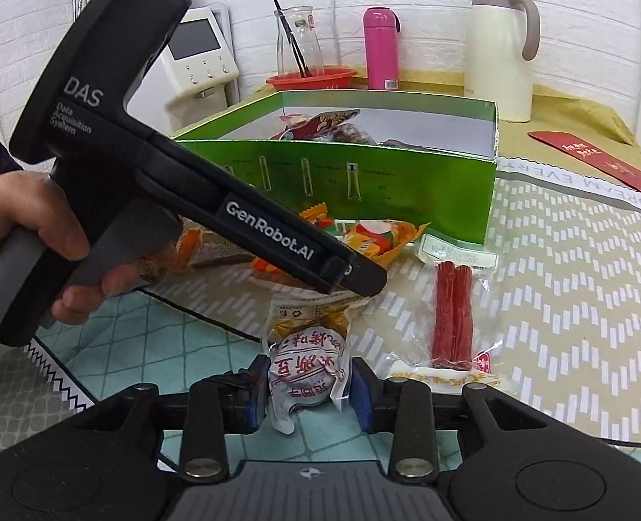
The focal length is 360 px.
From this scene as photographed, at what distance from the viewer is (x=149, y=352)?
19.1 centimetres

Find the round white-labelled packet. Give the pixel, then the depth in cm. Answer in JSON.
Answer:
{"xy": [308, 372], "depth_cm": 14.0}

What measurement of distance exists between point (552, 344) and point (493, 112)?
0.937 feet

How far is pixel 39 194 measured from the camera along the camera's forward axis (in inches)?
4.31

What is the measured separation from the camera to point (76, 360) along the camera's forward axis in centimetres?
18.6

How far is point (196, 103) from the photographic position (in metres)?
0.79

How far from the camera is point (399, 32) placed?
638 mm

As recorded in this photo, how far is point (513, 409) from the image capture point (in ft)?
0.24

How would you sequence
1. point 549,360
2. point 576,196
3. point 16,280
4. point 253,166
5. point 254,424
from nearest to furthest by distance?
point 254,424 < point 16,280 < point 549,360 < point 253,166 < point 576,196

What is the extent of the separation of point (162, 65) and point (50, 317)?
0.72 m

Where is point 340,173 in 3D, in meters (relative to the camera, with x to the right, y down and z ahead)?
(0.014, -0.061, 0.245)

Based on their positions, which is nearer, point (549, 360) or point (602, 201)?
point (549, 360)

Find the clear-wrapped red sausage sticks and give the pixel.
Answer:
(452, 314)

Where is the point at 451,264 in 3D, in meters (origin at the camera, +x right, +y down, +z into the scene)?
(0.082, 0.002, 0.216)

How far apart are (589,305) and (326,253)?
0.591ft

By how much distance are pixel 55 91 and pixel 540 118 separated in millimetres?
737

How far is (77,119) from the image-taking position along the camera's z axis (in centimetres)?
10.1

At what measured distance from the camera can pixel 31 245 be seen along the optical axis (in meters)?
0.12

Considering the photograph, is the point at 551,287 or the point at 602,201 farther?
the point at 602,201
